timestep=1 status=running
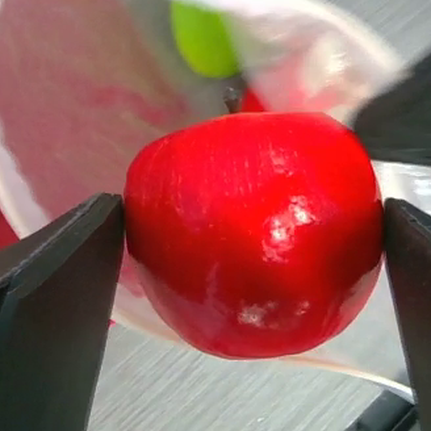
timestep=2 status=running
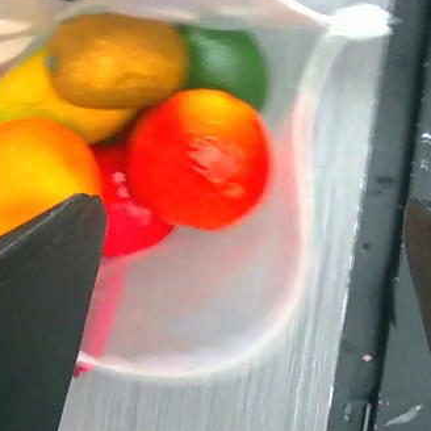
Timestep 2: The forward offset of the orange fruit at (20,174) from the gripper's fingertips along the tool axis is 58 millimetres.
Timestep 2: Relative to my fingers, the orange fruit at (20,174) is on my left.
